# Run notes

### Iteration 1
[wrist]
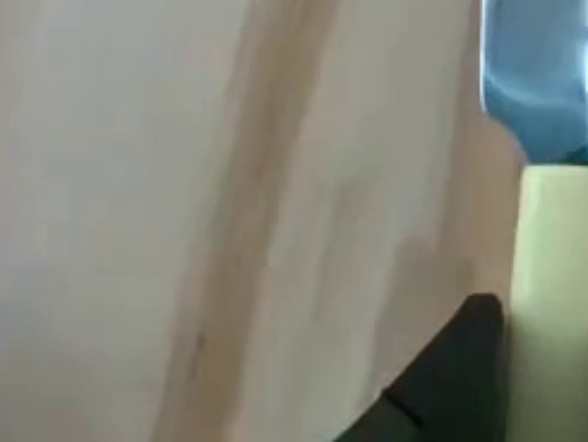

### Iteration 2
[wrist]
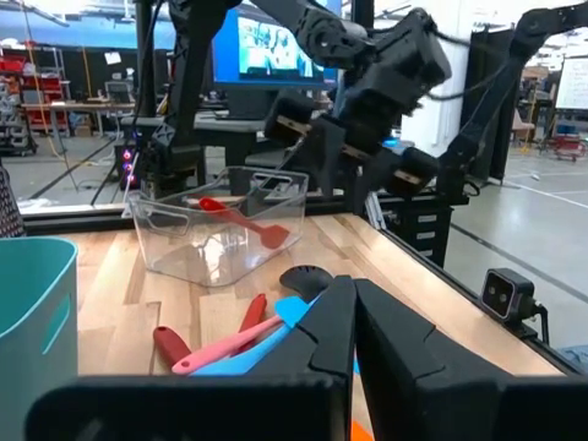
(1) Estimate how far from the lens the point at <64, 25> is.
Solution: About 160.7 inches
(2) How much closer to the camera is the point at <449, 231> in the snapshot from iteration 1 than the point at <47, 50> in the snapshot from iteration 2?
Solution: 155.1 inches
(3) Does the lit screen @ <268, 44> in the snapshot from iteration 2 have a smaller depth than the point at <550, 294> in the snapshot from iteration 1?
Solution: No
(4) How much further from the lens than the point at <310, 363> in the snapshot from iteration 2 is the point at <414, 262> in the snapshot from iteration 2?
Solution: About 20.3 inches
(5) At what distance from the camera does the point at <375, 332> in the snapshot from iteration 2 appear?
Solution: About 3.1 inches
